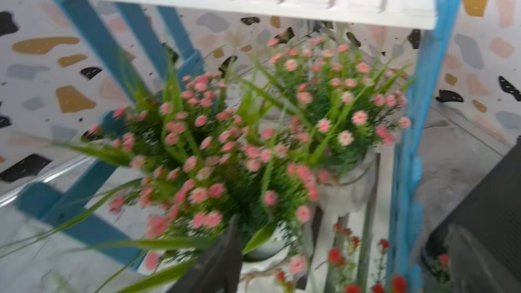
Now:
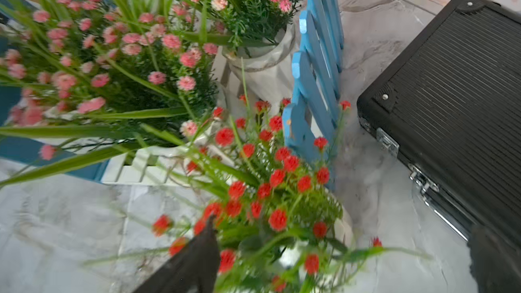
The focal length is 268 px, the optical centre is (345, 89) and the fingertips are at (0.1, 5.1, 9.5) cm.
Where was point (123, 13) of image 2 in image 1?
[242, 120]
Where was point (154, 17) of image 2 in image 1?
[273, 133]
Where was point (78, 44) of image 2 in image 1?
[197, 143]
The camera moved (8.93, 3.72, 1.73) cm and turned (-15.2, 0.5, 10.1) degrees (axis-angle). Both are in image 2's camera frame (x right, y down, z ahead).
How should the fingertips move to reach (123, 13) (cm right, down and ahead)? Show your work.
Match in image 1: (242, 120)
Lens distortion: small
Without the rotation = (242, 120) rotated by (15.2, -0.5, -10.1) degrees = (241, 67)
Shift in x = 241 - 123 = 118 px
Pixels from centre = 241 - 345 = -104 px
Depth = (focal length * move right - pixels from centre * move ahead) / shift = (268 * 8.93 - (-104) * 1.73) / 118 = (2393.24 - (-179.92)) / 118 = 2573.16 / 118 = 21.8 cm
Right of the camera ≈ -18.1 cm
Down from the camera ≈ -5.8 cm
From the fingertips = (right, down, depth) - fingertips = (-18.1, -5.8, 21.8) - (0.1, 5.1, 9.5) = (-18.2, -10.9, 12.3) cm
Would closing now pinch that exact spot? no
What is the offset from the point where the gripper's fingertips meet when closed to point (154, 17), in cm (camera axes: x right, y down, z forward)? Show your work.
Match in image 1: (273, 133)
Lens distortion: small
Without the rotation = (273, 133) rotated by (15.2, -0.5, -10.1) degrees = (274, 74)
Shift in x = 274 - 154 = 120 px
Pixels from centre = 274 - 345 = -71 px
Depth = (focal length * move right - pixels from centre * move ahead) / shift = (268 * 8.93 - (-71) * 1.73) / 120 = (2393.24 - (-122.83)) / 120 = 2516.07 / 120 = 21.0 cm
Right of the camera ≈ -15.0 cm
Down from the camera ≈ -5.2 cm
From the fingertips = (right, down, depth) - fingertips = (-15.0, -5.2, 21.0) - (0.1, 5.1, 9.5) = (-15.1, -10.3, 11.5) cm
Would closing now pinch that exact spot? no
